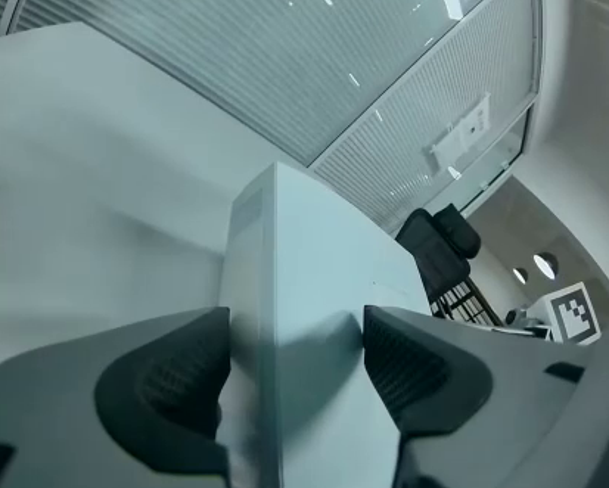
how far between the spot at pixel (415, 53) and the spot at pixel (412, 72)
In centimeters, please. about 7.7 cm
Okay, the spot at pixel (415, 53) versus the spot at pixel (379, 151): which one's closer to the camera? the spot at pixel (415, 53)
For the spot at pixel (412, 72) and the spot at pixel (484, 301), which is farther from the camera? the spot at pixel (484, 301)
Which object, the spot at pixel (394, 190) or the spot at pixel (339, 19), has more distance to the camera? the spot at pixel (394, 190)
